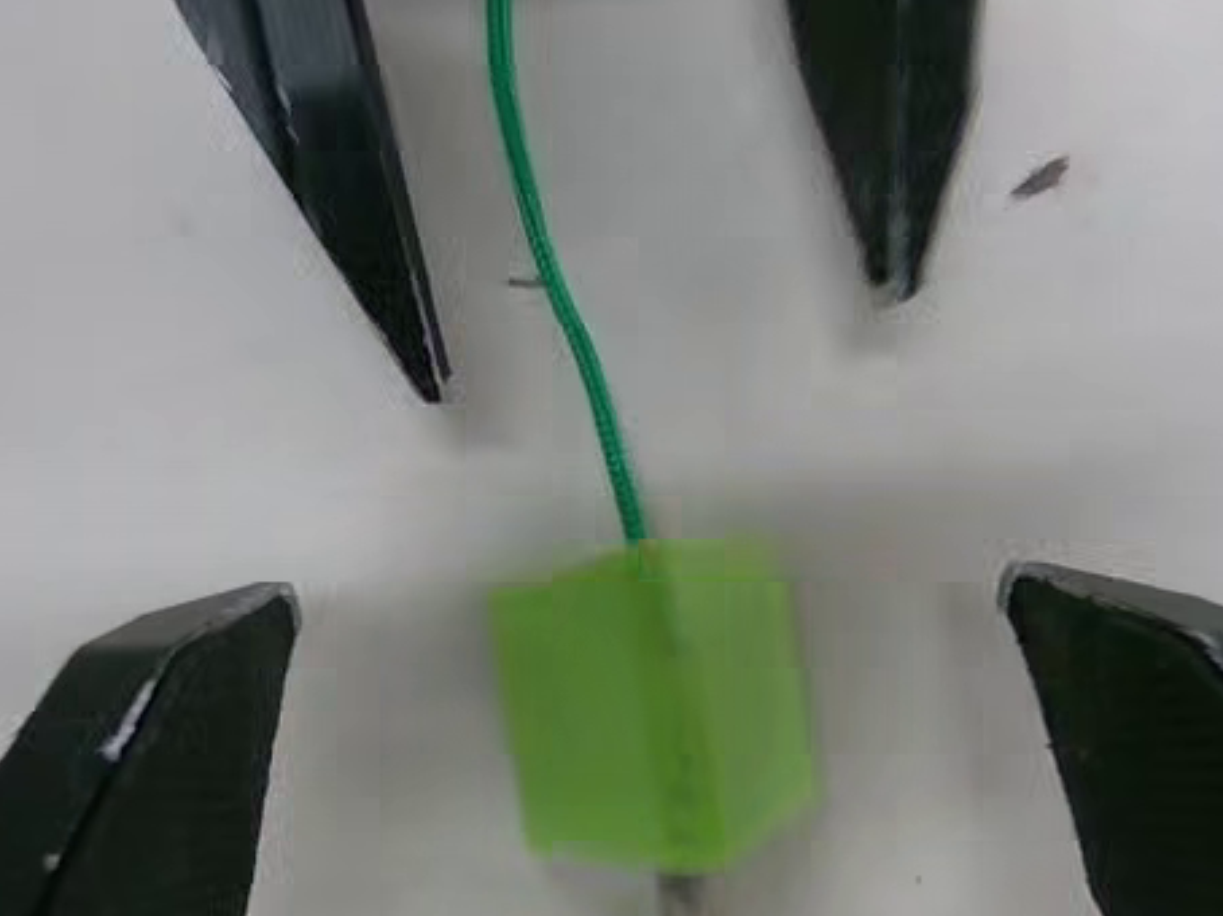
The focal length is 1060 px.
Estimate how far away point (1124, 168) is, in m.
0.122
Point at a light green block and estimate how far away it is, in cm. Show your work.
Location: (650, 674)
Edge pixels: (630, 550), (683, 871)
Span in pixels = √((683 - 630)² + (871 - 550)²) = 325 px
Actual span ≈ 2.9 cm
Distance = focal length × actual span / span in pixels = 1060 × 2.9 / 325 = 9.5 cm
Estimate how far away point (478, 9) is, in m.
0.125
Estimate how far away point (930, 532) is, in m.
0.116
